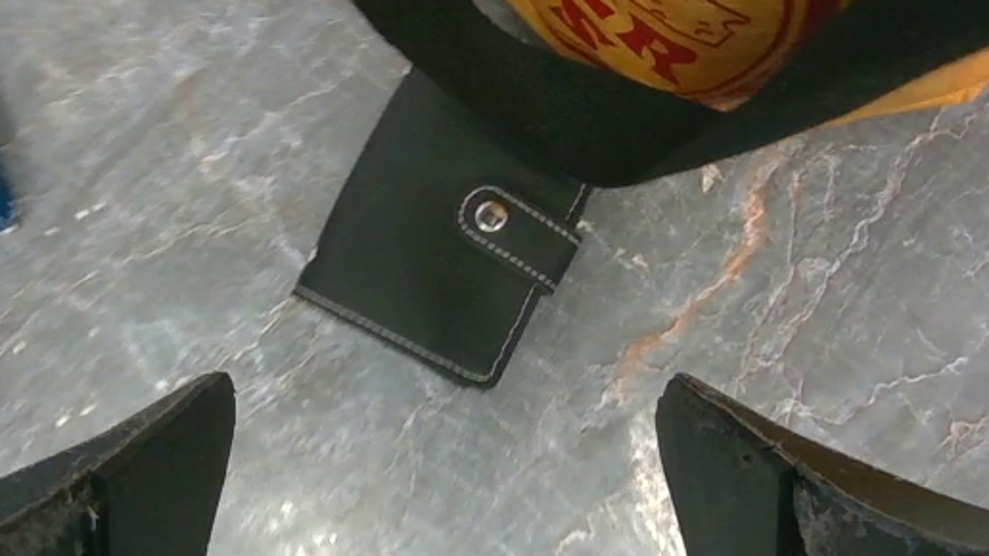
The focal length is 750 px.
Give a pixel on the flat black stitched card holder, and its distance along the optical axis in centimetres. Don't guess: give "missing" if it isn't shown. (437,255), 24.8 cm
